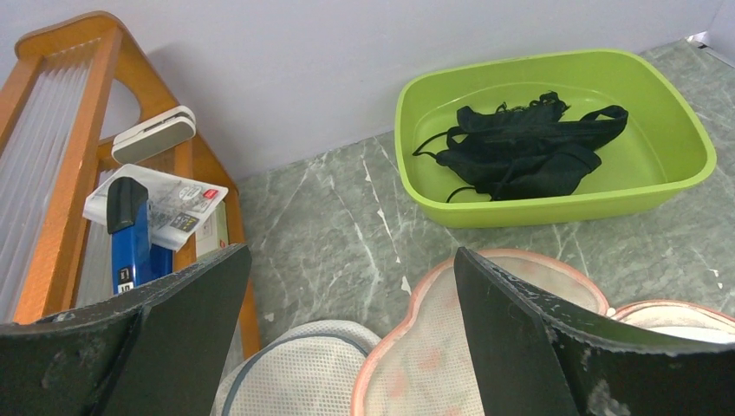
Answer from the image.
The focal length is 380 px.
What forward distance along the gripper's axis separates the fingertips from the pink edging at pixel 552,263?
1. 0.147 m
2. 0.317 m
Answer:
1. 0.147 m
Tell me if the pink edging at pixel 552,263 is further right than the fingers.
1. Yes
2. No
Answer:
1. Yes
